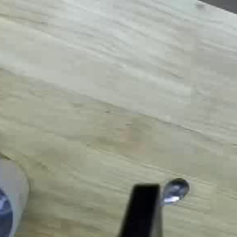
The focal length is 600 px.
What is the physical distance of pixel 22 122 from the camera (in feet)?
2.196

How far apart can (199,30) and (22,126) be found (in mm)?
219

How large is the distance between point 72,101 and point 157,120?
9.4 centimetres

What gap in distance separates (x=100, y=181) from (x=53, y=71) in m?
0.130

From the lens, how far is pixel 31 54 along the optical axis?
0.660m

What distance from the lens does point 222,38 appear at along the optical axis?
652 mm

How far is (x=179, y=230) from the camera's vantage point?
0.679m

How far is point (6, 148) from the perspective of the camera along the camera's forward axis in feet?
2.207

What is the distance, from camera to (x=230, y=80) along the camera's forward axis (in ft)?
2.157

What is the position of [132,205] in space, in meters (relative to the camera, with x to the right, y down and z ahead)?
(0.003, 0.021, 0.145)

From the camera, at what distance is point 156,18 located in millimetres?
652

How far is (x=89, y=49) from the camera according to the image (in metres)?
0.658

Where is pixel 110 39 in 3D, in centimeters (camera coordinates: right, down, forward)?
(-0.7, -8.5, 65.6)
